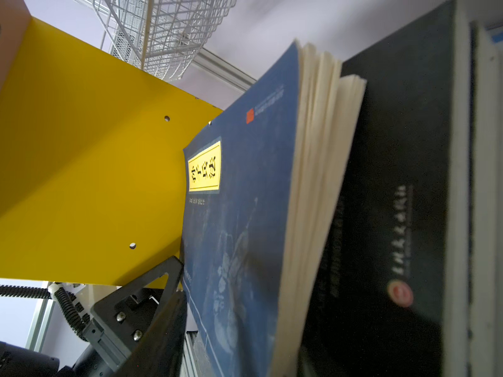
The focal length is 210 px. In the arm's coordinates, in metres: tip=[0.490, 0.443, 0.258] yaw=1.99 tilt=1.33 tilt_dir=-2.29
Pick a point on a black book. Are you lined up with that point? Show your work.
Black book: pixel (398, 212)
Going straight down, the gripper lands at: (230, 302)
Gap right in the image ≈ 0.069 m
Gap up in the image ≈ 0.016 m
Image right, in the arm's axes = (cos(yaw), sin(yaw)) = (cos(1.99), sin(1.99)) = (-0.407, 0.913)
Image up, in the arm's axes = (-sin(yaw), cos(yaw)) = (-0.913, -0.407)
Move = gap right × image right + gap up × image up = 0.069 × (-0.407, 0.913) + 0.016 × (-0.913, -0.407) = (-0.043, 0.056) m
New position = tip + move = (0.490, 0.443) + (-0.043, 0.056) = (0.447, 0.499) m
Length of the move = √((-0.043)² + 0.056²) = 0.071 m
Lined up (within 0.02 m)? 0.071 ≥ 0.02, so no
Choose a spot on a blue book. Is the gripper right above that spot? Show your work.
Blue book: pixel (238, 212)
Going straight down, the gripper lands at: (230, 302)
Gap right in the image ≈ 0.017 m
Gap up in the image ≈ 0.034 m
Image right, in the arm's axes = (cos(yaw), sin(yaw)) = (cos(1.99), sin(1.99)) = (-0.407, 0.913)
Image up, in the arm's axes = (-sin(yaw), cos(yaw)) = (-0.913, -0.407)
Move = gap right × image right + gap up × image up = 0.017 × (-0.407, 0.913) + 0.034 × (-0.913, -0.407) = (-0.038, 0.002) m
New position = tip + move = (0.490, 0.443) + (-0.038, 0.002) = (0.452, 0.445) m
Length of the move = √((-0.038)² + 0.002²) = 0.038 m
Lined up (within 0.02 m)? 0.038 ≥ 0.02, so no
